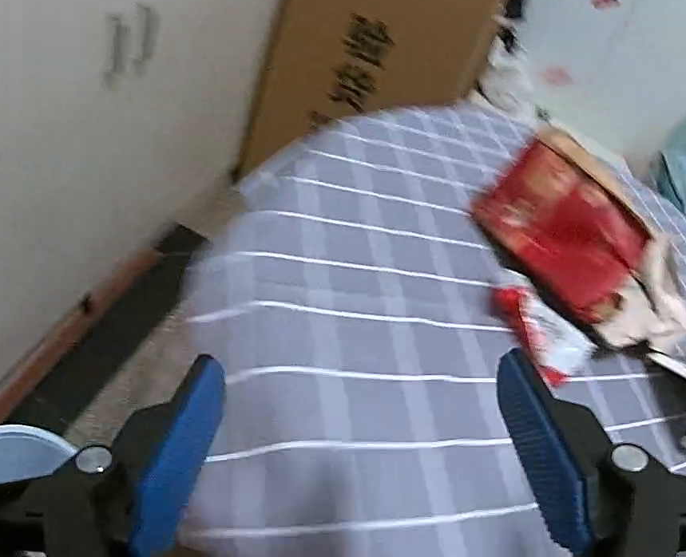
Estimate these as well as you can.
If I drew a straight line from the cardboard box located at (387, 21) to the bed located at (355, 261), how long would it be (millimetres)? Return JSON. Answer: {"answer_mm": 875}
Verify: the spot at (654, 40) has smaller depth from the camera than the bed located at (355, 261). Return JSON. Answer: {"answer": false}
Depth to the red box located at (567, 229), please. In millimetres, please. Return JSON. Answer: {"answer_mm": 278}
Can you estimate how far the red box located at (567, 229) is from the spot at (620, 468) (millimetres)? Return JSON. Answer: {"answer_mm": 235}
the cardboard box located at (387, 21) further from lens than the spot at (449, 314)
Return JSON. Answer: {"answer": true}
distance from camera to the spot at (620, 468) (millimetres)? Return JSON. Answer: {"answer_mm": 70}
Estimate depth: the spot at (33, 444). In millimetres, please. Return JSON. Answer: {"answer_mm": 530}
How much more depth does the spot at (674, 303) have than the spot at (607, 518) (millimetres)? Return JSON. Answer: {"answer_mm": 259}
